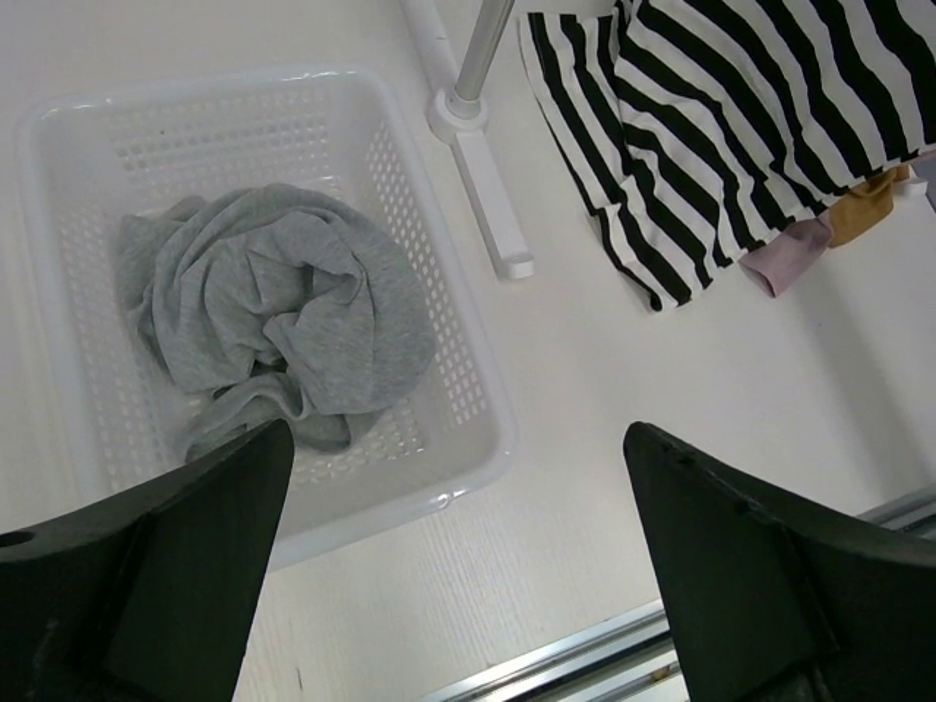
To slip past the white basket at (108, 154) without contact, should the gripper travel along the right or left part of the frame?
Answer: Right
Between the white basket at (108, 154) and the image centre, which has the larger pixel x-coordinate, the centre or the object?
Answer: The centre
